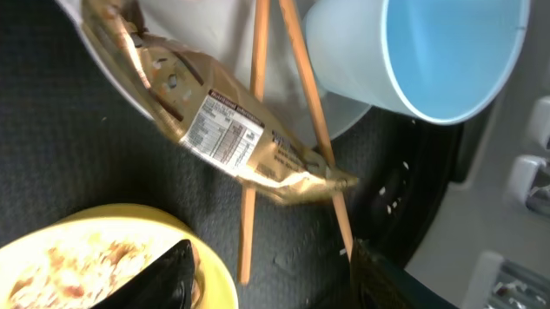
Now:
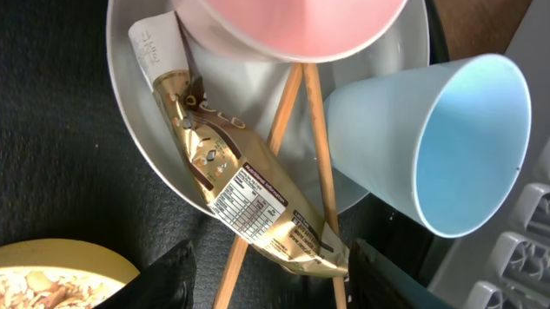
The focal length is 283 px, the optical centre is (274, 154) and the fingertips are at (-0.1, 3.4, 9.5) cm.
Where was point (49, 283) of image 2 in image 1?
[107, 244]
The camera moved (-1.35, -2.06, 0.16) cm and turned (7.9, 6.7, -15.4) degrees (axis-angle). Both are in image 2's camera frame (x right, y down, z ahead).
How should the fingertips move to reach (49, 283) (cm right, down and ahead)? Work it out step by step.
Match in image 1: (107, 244)
Lens distortion: small
Corrected for the turn = (107, 244) rotated by (-7.9, -6.7, 15.4) degrees = (23, 239)
Shift in y = 239 - 283 = -44 px
Pixels from centre = 239 - 154 = 85 px
Depth = (focal length * move down - pixels from centre * move ahead) / shift = (283 * (-2.06) - 85 * 0.16) / (-44) = (-582.98 - 13.6) / (-44) = -596.58 / (-44) = 13.6 cm
Right of the camera: about -11.0 cm
Down from the camera: about 6.3 cm
Offset = (right, down, depth) - fingertips = (-11.0, 6.3, 13.6) - (-0.1, 3.4, 9.5) = (-10.9, 2.9, 4.1) cm
Between the fingers? no
